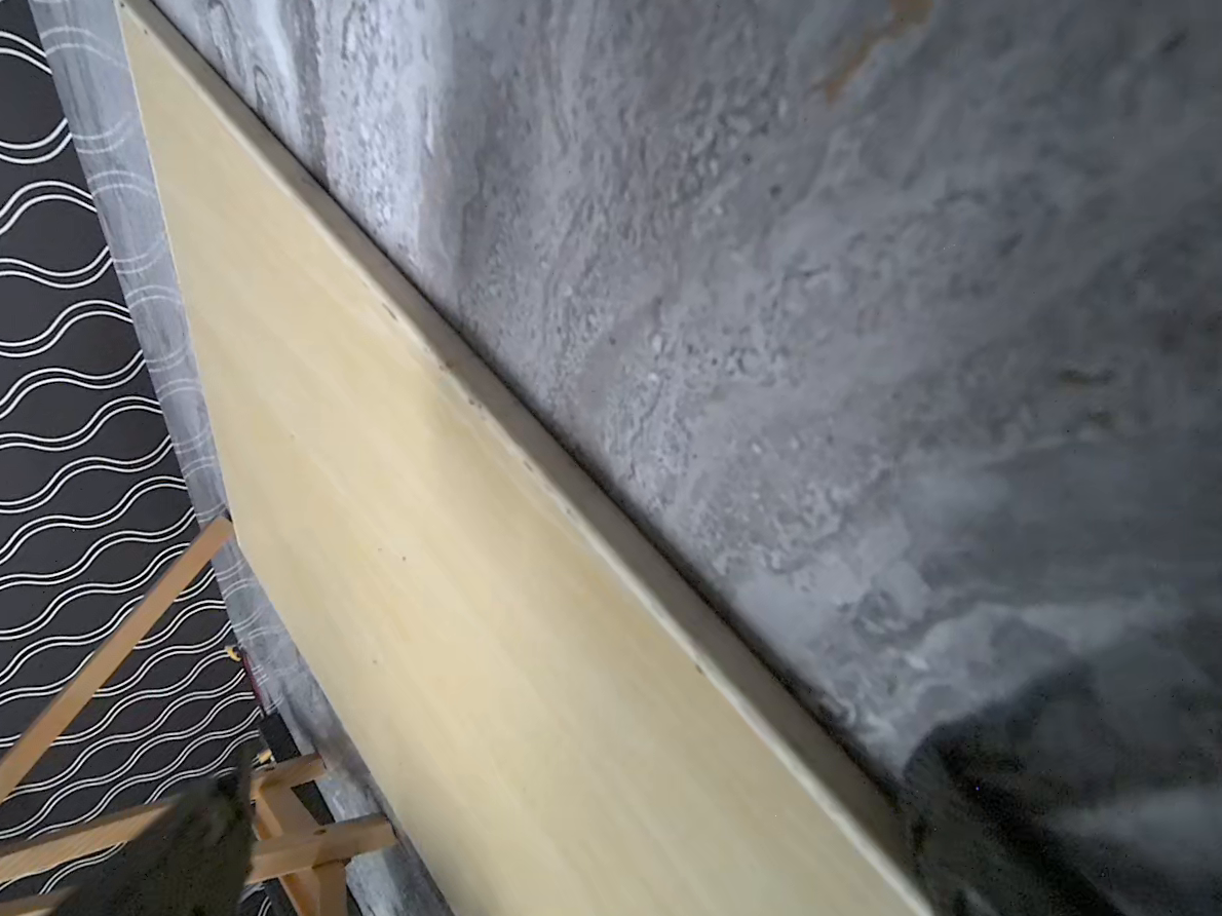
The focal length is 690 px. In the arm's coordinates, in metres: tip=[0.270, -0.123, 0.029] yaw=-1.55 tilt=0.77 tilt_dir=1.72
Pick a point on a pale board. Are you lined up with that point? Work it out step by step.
Pale board: at (651, 837)
Spot straight below the gripper: (710, 694)
Error right in the image ~ -0.011 m
Error up in the image ~ -0.054 m
Image right, in the arm's axes = (cos(yaw), sin(yaw)) = (cos(-1.55), sin(-1.55)) = (0.021, -1.000)
Image up, in the arm's axes = (-sin(yaw), cos(yaw)) = (1.000, 0.021)
Move = error right * image right + error up * image up = -0.011 * (0.021, -1.000) + (-0.054) * (1.000, 0.021) = (-0.054, 0.010) m
Target = tip + move = (0.270, -0.123) + (-0.054, 0.010) = (0.216, -0.113) m
Length of the move = sqrt((-0.054)**2 + 0.010**2) = 0.055 m
Lined up (within 0.02 m)? 0.055 >= 0.02, so no
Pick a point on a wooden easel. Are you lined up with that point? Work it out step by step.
Wooden easel: at (302, 854)
Spot straight below the gripper: (710, 694)
Error right in the image ~ -0.213 m
Error up in the image ~ -0.283 m
Image right, in the arm's axes = (cos(yaw), sin(yaw)) = (cos(-1.55), sin(-1.55)) = (0.021, -1.000)
Image up, in the arm's axes = (-sin(yaw), cos(yaw)) = (1.000, 0.021)
Move = error right * image right + error up * image up = -0.213 * (0.021, -1.000) + (-0.283) * (1.000, 0.021) = (-0.287, 0.207) m
Target = tip + move = (0.270, -0.123) + (-0.287, 0.207) = (-0.017, 0.084) m
Length of the move = sqrt((-0.287)**2 + 0.207**2) = 0.354 m
Lined up (within 0.02 m)? 0.354 >= 0.02, so no
